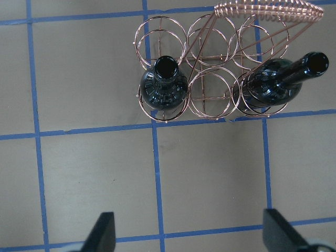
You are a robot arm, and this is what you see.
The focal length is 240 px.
Prompt: how much do we translate the arm in the plane normal to the approach direction to target the basket @ <210, 100>
A: right: 2.9 inches, down: 3.1 inches
B: left: 2.9 inches, up: 3.1 inches
C: right: 2.9 inches, up: 3.1 inches
D: left: 2.9 inches, down: 3.1 inches
Response: C

Prompt: Along the gripper's axis, how far is the basket @ <210, 100> ahead of the jaws?
A: 23.9 inches
B: 14.5 inches
Response: B

